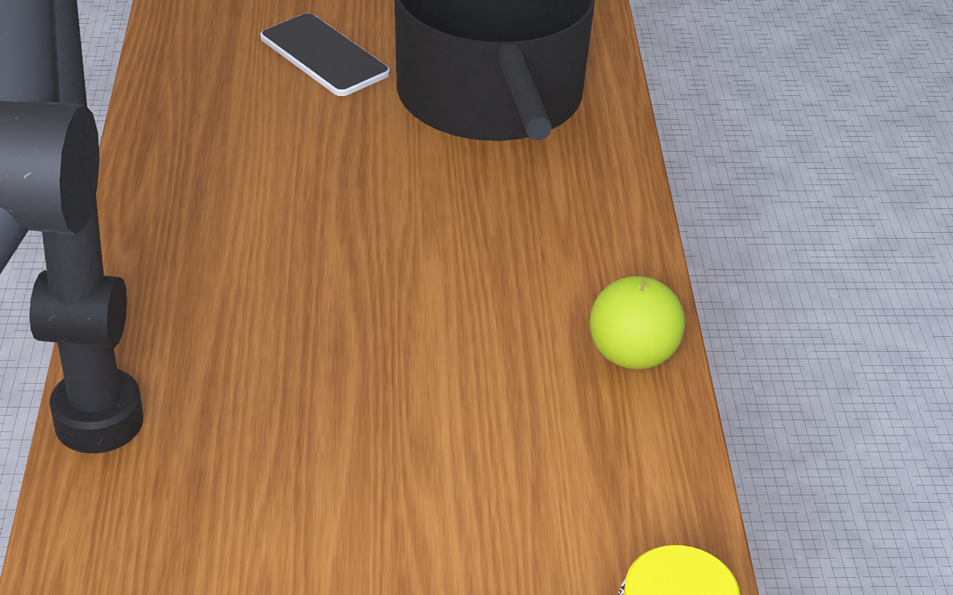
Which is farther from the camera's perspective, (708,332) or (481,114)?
(708,332)

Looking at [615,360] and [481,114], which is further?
[481,114]

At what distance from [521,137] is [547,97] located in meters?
0.049

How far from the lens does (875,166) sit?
105.25 inches

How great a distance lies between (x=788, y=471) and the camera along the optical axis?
2.142 meters

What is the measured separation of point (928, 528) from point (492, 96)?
95.3cm

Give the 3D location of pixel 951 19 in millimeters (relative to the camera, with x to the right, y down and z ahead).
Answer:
(924, -541, 3040)

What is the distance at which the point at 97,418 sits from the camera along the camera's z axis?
47.35 inches

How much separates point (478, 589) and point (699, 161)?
5.365ft

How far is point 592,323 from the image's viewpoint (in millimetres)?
1295

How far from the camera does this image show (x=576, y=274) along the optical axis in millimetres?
1404

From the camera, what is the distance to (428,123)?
5.130ft

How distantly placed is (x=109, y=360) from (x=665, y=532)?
442 mm

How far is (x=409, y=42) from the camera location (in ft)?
5.000

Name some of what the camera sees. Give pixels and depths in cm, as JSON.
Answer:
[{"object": "phone", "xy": [324, 54], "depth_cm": 163.9}]

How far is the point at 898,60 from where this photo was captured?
2924 millimetres

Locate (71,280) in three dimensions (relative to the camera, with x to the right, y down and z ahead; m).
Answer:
(-0.291, -0.012, 1.125)

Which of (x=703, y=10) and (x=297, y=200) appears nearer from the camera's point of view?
(x=297, y=200)
